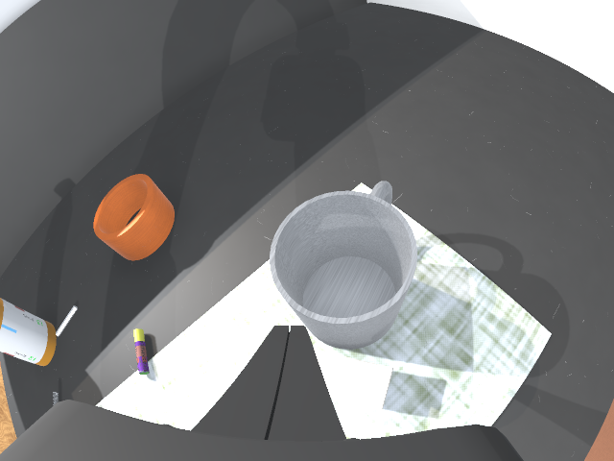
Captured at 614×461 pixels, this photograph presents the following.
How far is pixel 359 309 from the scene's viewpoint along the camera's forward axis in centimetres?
21.9

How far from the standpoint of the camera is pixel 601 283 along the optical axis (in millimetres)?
179

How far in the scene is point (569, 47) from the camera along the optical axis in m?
0.35

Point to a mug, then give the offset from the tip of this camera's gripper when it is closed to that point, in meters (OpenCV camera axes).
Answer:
(345,265), offset (0.041, -0.018, 0.108)

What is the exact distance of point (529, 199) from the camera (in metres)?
0.24

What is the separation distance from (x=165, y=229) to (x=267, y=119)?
0.20 m

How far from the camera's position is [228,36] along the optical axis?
49.1 cm

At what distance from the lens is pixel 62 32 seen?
0.26m

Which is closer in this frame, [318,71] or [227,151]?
[227,151]

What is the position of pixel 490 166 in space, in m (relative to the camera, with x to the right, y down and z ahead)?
(0.207, -0.072, 0.276)

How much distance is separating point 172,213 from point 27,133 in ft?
1.14

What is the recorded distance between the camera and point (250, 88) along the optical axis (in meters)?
0.45

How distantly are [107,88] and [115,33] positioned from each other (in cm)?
10.2

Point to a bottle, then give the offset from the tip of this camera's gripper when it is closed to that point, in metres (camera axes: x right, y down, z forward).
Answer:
(26, 335), offset (-0.320, 0.075, 0.074)

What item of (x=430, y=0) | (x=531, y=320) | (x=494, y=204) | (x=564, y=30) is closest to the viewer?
(x=531, y=320)

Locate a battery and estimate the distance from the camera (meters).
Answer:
(141, 351), 0.222 meters

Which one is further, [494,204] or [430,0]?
[430,0]

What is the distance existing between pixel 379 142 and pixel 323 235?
0.17m

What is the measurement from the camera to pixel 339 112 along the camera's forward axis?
1.192ft

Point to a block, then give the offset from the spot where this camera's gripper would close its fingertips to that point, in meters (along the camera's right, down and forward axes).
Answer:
(355, 379), offset (0.040, 0.050, 0.037)

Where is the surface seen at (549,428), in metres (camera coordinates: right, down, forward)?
(0.194, 0.159, 0.133)
